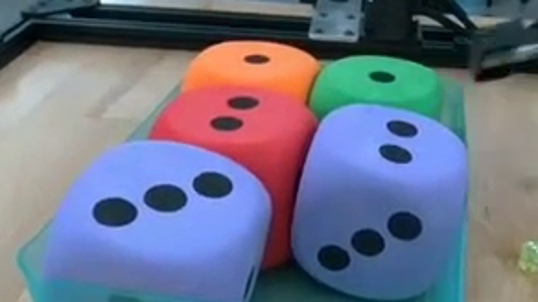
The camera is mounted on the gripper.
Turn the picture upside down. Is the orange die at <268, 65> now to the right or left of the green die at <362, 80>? Right.
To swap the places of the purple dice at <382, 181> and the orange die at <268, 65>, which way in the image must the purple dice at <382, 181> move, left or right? Left.
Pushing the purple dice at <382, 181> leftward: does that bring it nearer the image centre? Yes.
